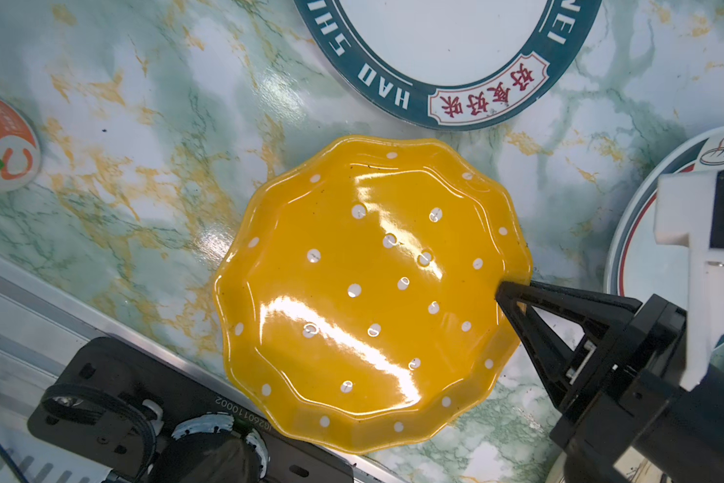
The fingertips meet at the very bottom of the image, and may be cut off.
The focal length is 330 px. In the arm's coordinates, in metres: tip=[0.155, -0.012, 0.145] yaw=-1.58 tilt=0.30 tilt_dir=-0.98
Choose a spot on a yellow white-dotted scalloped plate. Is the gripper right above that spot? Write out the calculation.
Yellow white-dotted scalloped plate: at (371, 340)
Spot straight below the gripper: (348, 294)
Error right in the picture ≈ 0.014 m
Error up in the picture ≈ -0.034 m
Picture right, in the arm's axes = (cos(yaw), sin(yaw)) = (cos(-1.58), sin(-1.58)) = (-0.009, -1.000)
Picture up, in the arm's axes = (-sin(yaw), cos(yaw)) = (1.000, -0.009)
Move = error right × picture right + error up × picture up = 0.014 × (-0.009, -1.000) + (-0.034) × (1.000, -0.009) = (-0.034, -0.014) m
Target = tip + move = (0.155, -0.012) + (-0.034, -0.014) = (0.121, -0.026) m
Length of the move = √((-0.034)² + (-0.014)²) = 0.037 m
Lined up (within 0.02 m)? 0.037 ≥ 0.02, so no
